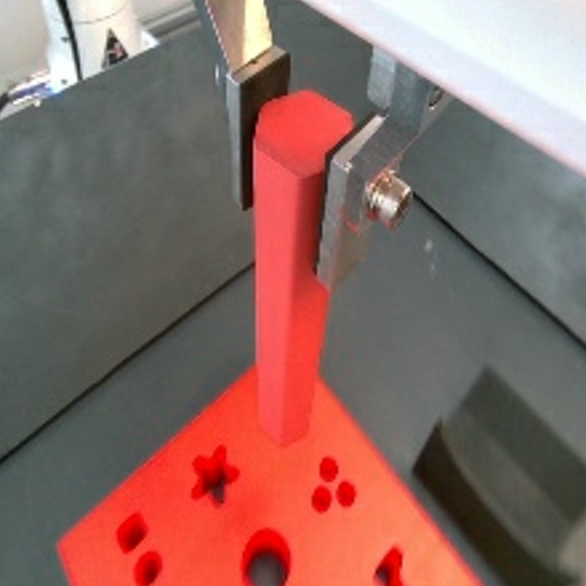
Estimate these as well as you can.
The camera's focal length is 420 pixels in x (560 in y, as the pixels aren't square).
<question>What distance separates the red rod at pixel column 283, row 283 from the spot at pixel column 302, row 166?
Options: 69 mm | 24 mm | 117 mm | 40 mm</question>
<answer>40 mm</answer>
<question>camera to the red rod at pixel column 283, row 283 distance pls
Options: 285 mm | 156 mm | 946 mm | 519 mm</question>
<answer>156 mm</answer>
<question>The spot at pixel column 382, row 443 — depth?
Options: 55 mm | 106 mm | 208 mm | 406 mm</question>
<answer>406 mm</answer>
